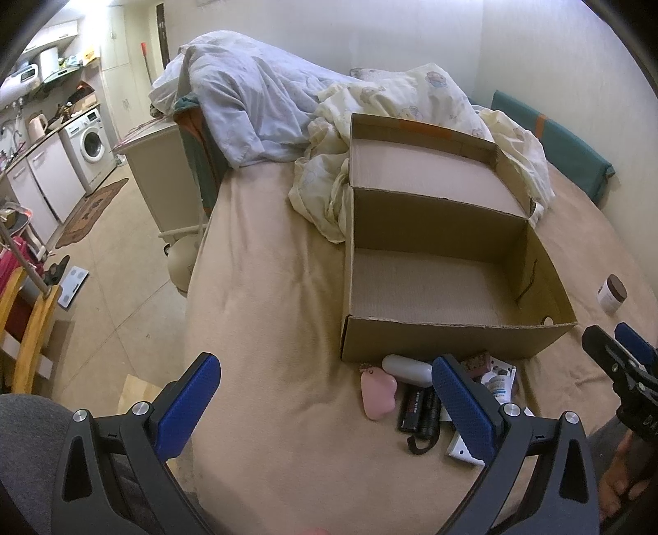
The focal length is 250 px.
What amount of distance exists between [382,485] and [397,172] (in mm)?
387

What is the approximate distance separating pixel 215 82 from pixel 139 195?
63.61 inches

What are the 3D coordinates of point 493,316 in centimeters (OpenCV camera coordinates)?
(24.2, 5.2, 30.7)

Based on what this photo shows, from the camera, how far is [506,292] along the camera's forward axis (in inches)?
13.14

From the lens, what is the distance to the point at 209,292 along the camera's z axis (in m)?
0.33

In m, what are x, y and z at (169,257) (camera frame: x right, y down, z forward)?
(-0.621, -0.091, 0.861)

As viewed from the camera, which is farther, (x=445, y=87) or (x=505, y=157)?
(x=445, y=87)

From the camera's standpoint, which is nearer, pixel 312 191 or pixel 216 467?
pixel 216 467

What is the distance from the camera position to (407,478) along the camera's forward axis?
0.19m

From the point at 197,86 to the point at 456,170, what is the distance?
0.51 meters

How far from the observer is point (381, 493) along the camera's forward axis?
178mm

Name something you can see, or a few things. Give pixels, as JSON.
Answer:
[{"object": "washing machine", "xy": [93, 146]}]

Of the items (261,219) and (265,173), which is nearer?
(261,219)

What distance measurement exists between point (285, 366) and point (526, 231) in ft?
1.29

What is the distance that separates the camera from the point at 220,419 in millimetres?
223

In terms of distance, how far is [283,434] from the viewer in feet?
0.72

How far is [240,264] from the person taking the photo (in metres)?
0.36

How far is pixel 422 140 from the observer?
39.0cm
